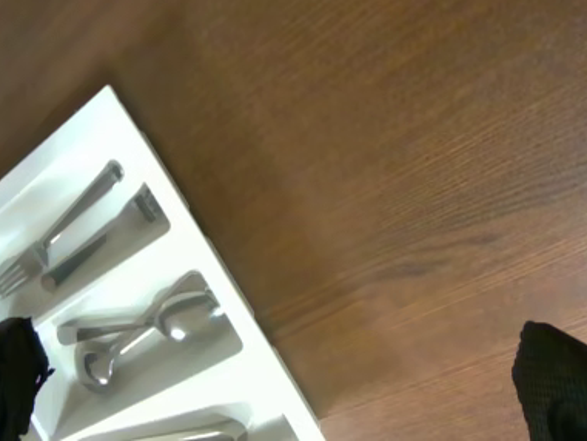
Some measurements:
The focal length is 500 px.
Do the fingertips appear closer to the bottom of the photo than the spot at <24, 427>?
No.
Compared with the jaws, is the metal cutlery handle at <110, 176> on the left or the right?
From what I can see, left.
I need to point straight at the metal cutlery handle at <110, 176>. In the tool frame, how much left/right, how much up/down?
Move 0.143m to the left and 0.118m down.
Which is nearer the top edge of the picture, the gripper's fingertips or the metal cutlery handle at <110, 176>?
The metal cutlery handle at <110, 176> is nearer the top of the picture than the gripper's fingertips.
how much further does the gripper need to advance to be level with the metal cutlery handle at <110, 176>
0.312m along the approach axis.
